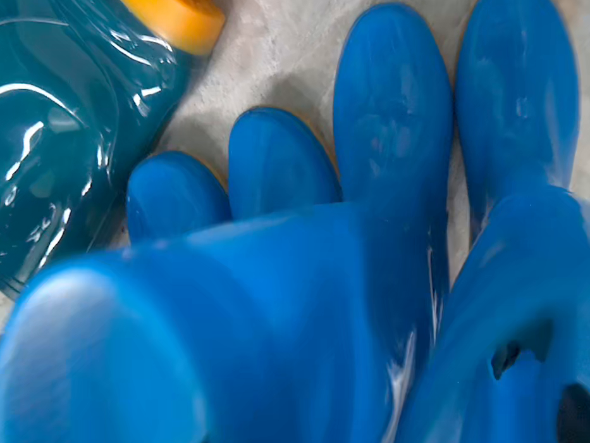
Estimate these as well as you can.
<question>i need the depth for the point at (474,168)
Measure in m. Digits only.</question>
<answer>0.269</answer>
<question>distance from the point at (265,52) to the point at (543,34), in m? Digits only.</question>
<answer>0.216</answer>
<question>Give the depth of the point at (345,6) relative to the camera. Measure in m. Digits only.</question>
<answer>0.322</answer>
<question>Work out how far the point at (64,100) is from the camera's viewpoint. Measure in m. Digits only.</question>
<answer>0.354</answer>
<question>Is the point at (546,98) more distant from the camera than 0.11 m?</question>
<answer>yes</answer>
